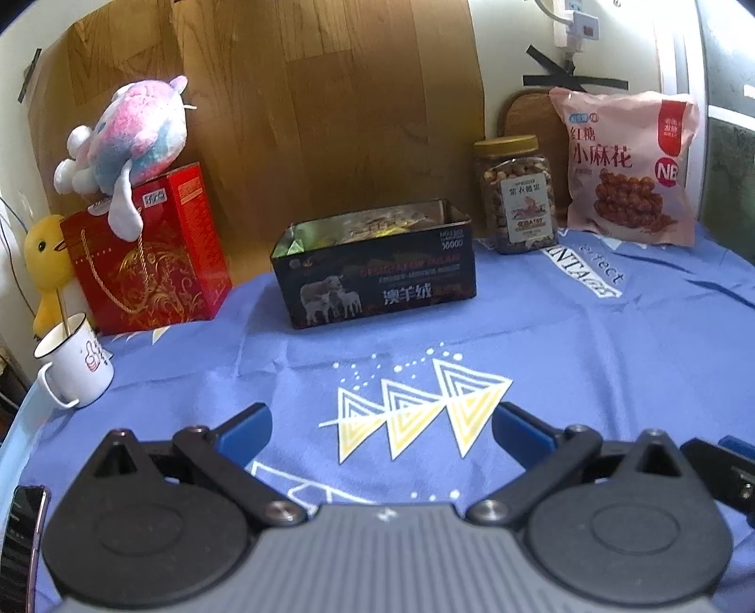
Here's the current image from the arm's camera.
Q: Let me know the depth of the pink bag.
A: That's 14.3 inches.
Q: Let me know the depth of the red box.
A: That's 14.1 inches.
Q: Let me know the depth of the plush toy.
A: That's 10.4 inches.
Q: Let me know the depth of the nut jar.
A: That's 15.9 inches.
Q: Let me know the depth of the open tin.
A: That's 13.5 inches.
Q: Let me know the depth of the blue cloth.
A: That's 10.0 inches.
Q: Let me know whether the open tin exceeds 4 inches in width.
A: Yes
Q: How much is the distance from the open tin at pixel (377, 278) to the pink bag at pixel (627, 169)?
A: Just about 14.9 inches.
